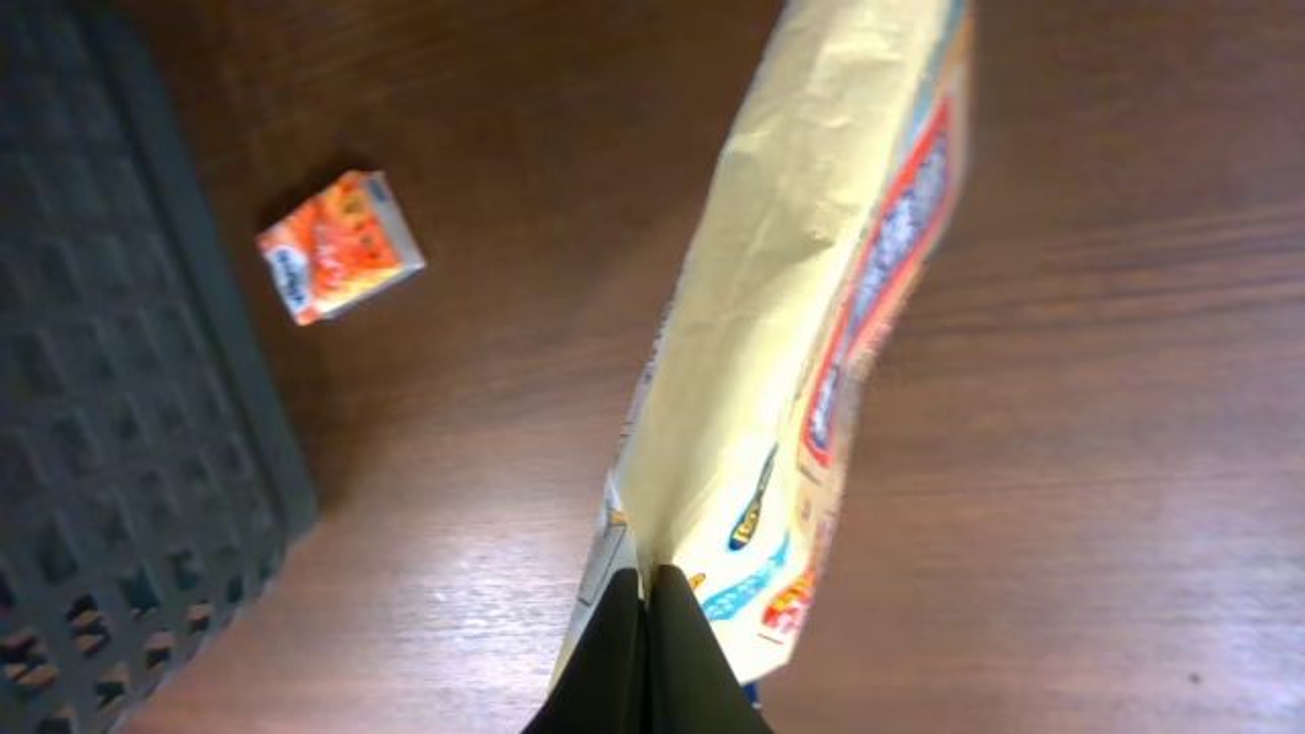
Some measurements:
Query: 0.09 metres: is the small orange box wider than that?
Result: no
